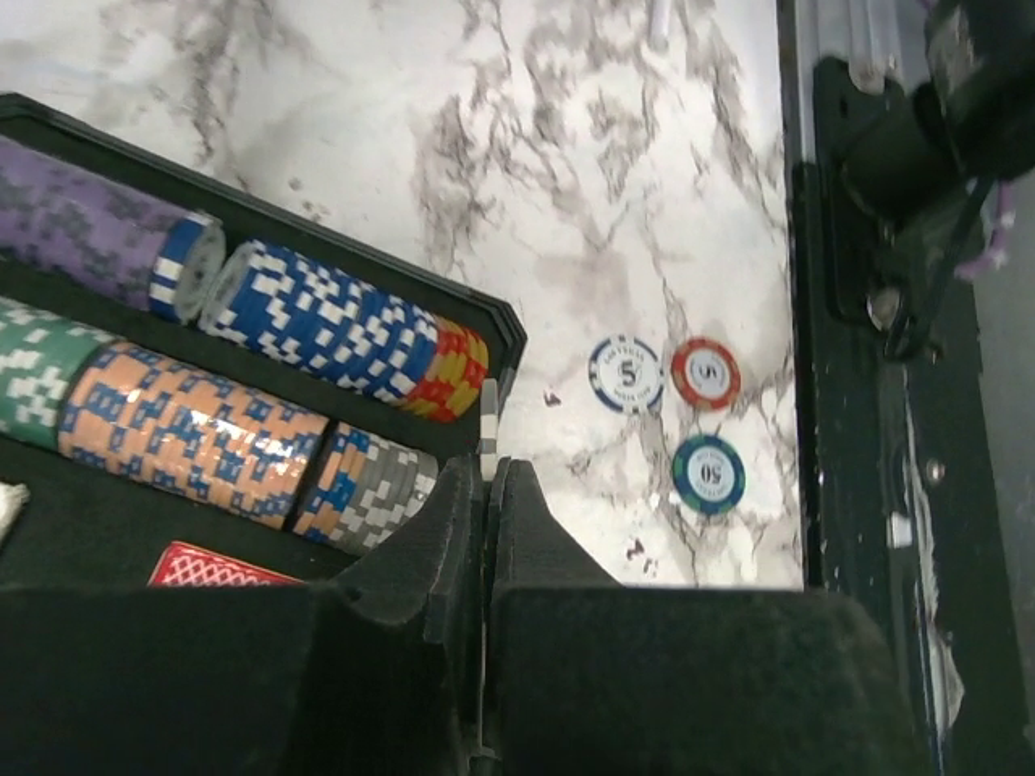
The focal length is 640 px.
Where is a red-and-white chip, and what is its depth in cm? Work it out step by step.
Pixel: (705, 372)
Endpoints: (680, 348), (733, 402)
Apparent span = sqrt((733 - 680)^2 + (402 - 348)^2) = 76 px
Real span: about 4.0 cm
Distance from the camera = focal length * real span / apparent span = 640 * 4.0 / 76 = 33.7 cm
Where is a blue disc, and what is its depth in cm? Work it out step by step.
Pixel: (709, 476)
Endpoints: (690, 438), (726, 510)
Apparent span = sqrt((726 - 690)^2 + (510 - 438)^2) = 80 px
Real span: about 3.9 cm
Distance from the camera = focal length * real span / apparent span = 640 * 3.9 / 80 = 31.2 cm
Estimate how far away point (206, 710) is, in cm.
3.0
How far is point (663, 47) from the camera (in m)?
0.39
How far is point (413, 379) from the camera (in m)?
0.22
